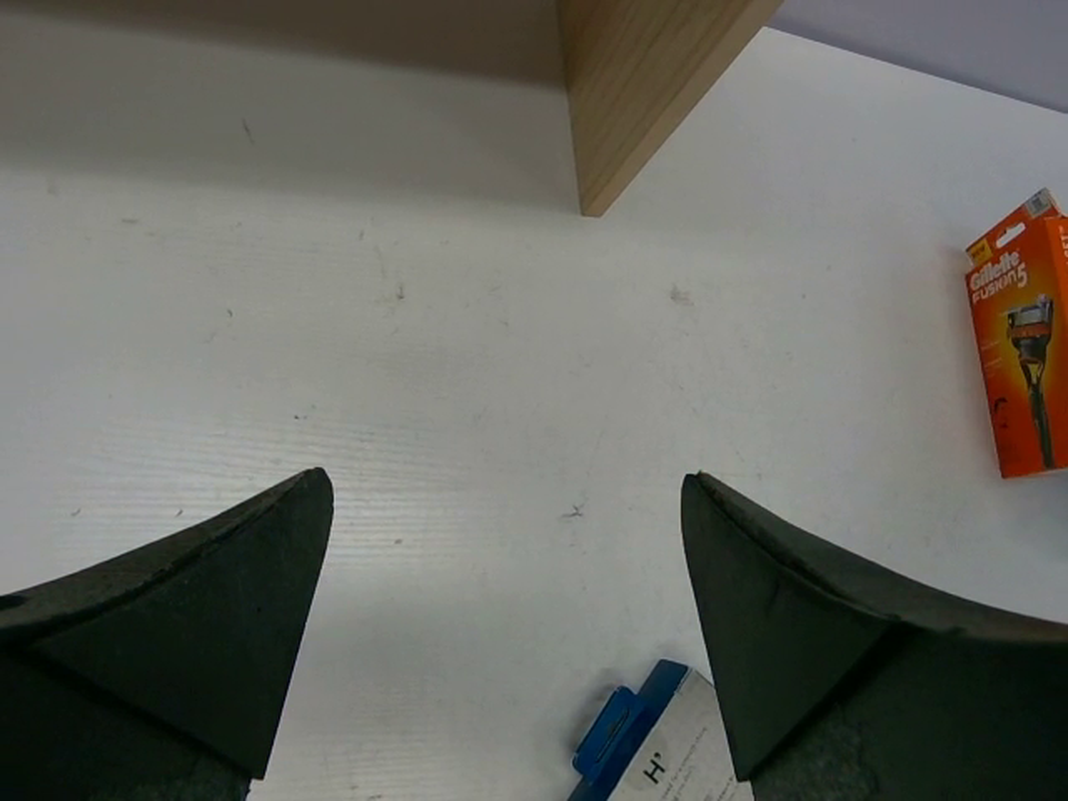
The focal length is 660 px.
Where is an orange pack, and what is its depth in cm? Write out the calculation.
Pixel: (1018, 276)
Opposite edges: (1017, 209), (1017, 474)
Size in pixels = 474 - 209 = 265 px
Physical size: about 20.5 cm
Distance from the camera = focal length * physical size / size in pixels = 660 * 20.5 / 265 = 51.1 cm
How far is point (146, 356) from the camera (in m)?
0.346
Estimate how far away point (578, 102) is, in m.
0.451
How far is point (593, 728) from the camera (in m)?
0.351
